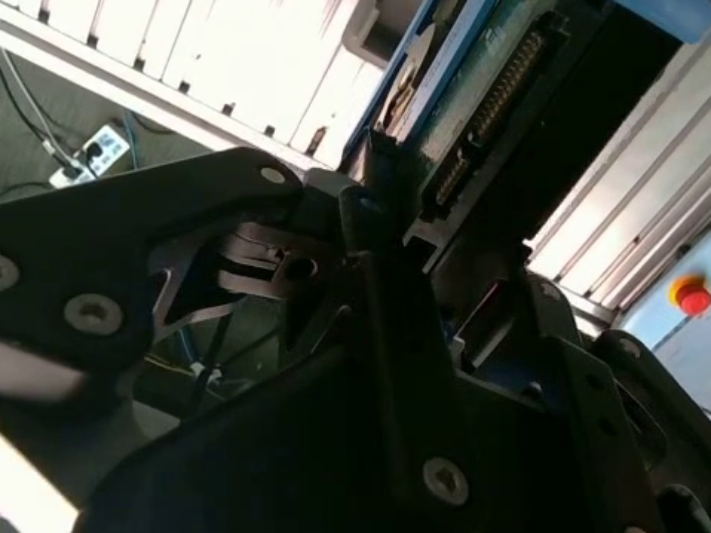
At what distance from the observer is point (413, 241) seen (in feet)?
0.400

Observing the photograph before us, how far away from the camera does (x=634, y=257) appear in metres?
0.572

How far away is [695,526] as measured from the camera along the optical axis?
0.089 metres

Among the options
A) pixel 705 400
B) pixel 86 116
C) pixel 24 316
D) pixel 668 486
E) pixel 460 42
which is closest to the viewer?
pixel 24 316

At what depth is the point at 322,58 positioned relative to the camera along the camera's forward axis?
483mm

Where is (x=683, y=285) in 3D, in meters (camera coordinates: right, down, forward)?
(0.310, 0.019, 0.538)

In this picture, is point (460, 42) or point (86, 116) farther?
point (86, 116)

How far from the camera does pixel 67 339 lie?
0.221 feet

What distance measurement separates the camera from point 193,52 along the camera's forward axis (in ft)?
1.601

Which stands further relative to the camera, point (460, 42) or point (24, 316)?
point (460, 42)

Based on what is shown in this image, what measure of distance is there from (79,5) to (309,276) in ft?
1.525

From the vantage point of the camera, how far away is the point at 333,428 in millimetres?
74

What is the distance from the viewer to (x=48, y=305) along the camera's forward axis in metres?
0.070

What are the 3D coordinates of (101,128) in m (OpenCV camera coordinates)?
(-0.604, -0.330, 1.419)

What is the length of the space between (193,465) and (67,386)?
17 mm

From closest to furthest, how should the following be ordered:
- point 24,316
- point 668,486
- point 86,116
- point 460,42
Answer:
point 24,316, point 668,486, point 460,42, point 86,116

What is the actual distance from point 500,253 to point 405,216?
0.071 feet

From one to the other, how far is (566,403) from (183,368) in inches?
65.90

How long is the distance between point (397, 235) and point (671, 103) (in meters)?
0.472

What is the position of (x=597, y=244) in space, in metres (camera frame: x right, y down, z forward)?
(0.239, -0.022, 0.567)

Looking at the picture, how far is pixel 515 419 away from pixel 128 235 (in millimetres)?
62

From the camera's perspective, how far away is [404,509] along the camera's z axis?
64mm

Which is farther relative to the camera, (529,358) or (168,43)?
(168,43)
